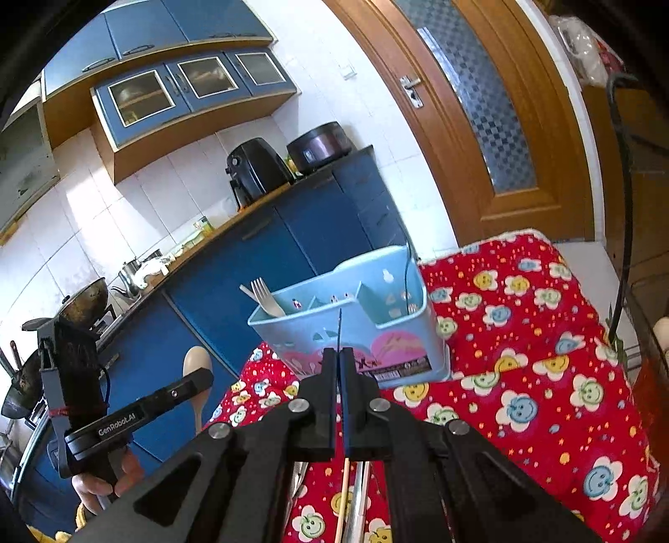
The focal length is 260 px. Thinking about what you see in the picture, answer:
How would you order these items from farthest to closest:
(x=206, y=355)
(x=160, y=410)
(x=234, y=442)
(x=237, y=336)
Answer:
(x=237, y=336), (x=206, y=355), (x=160, y=410), (x=234, y=442)

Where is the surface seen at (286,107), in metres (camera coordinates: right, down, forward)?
(-0.313, -1.175, 1.316)

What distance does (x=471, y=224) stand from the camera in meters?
1.238

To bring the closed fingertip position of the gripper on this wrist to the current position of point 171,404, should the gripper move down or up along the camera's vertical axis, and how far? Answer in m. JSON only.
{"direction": "down", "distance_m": 0.054}

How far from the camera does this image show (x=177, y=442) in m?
0.526

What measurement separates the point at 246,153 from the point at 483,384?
3.690 ft

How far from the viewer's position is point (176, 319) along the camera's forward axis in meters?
0.596

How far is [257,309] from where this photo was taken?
30.5cm

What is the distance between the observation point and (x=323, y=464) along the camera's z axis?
8.92 inches

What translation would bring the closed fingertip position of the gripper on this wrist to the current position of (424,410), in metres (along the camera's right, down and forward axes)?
(0.087, 0.083, 0.095)

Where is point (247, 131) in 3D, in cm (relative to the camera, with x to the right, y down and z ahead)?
(-53.6, -97.4, 128.5)

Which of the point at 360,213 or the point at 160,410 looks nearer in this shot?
the point at 160,410

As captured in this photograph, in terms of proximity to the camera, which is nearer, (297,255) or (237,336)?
(237,336)

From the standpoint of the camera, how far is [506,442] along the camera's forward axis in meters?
0.150

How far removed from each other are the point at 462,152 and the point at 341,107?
70.5 centimetres

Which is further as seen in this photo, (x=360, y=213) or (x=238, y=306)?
(x=360, y=213)

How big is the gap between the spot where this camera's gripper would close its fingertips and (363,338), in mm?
106

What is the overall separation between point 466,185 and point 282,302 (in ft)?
3.993

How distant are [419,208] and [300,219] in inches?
31.57

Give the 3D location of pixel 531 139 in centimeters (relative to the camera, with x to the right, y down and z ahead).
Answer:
(90.6, -69.7, 76.5)

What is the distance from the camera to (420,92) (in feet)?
2.975

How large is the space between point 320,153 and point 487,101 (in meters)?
0.872

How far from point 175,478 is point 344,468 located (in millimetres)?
215

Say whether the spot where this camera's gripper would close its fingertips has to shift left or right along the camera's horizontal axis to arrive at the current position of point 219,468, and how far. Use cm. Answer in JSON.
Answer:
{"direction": "left", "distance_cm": 3.2}

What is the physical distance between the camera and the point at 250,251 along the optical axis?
76.9 cm

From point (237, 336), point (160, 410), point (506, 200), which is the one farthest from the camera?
point (506, 200)

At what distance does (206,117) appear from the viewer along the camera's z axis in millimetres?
876
